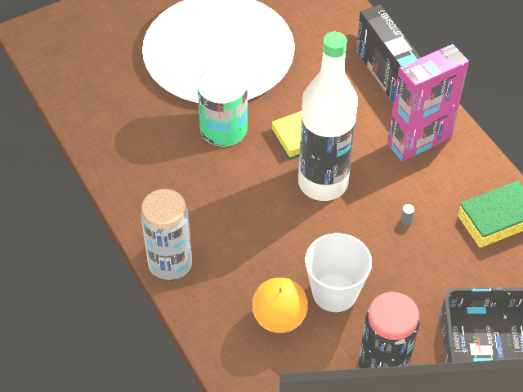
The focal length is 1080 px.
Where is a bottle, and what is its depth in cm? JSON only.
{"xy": [328, 125], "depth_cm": 146.8}
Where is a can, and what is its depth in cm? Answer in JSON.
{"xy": [223, 105], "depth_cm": 158.7}
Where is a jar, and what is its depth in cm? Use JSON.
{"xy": [389, 331], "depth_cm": 131.0}
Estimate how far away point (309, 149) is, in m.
1.526
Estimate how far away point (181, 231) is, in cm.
143.7
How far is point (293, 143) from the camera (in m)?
1.642
